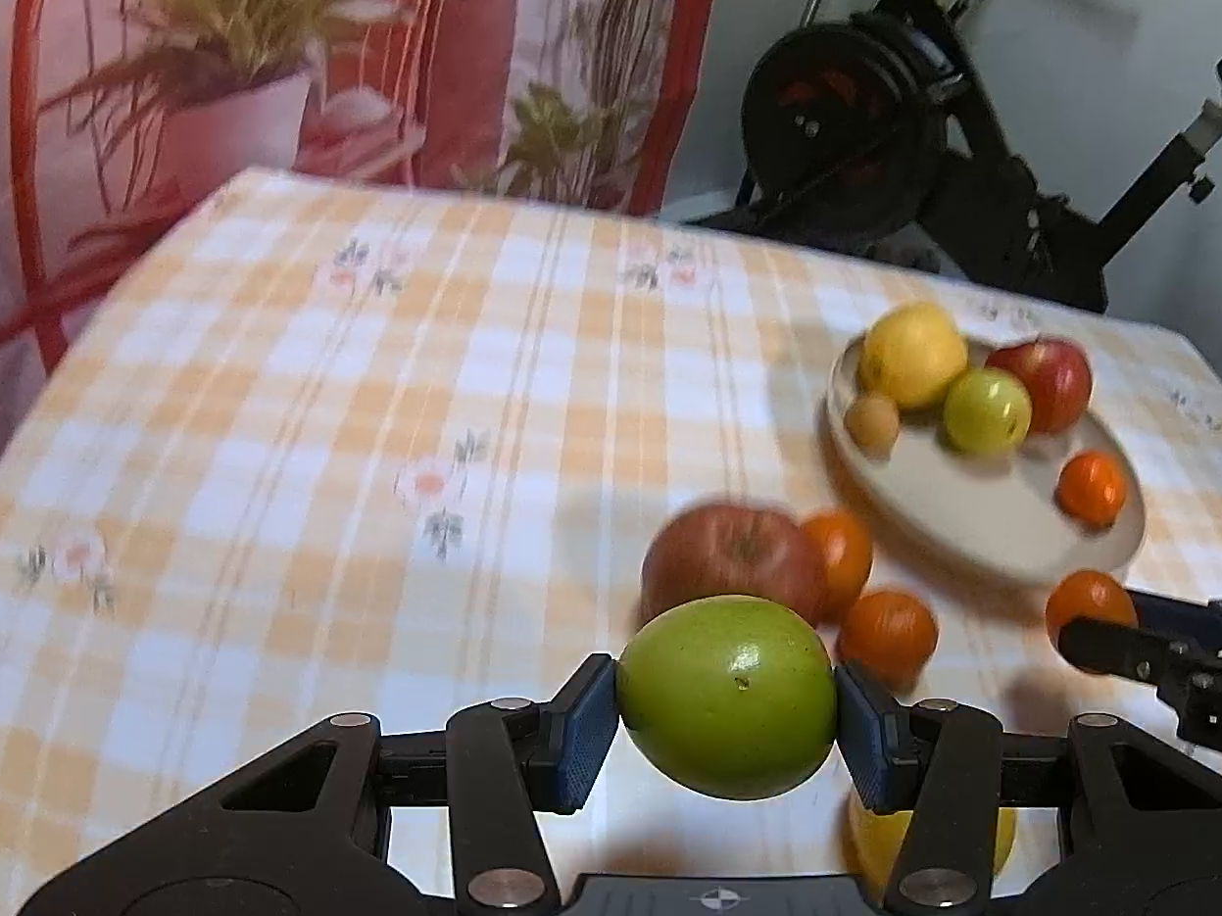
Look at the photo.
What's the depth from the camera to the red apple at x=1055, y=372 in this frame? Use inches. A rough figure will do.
Estimated at 15 in.

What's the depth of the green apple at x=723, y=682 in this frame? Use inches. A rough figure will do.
Estimated at 5 in.

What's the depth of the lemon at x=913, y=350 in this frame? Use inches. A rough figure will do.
Estimated at 15 in.

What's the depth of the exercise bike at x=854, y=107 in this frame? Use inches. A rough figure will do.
Estimated at 49 in.

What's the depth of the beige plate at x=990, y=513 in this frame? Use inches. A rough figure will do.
Estimated at 14 in.

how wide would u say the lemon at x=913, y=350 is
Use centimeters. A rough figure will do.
I'd put it at 5 cm.

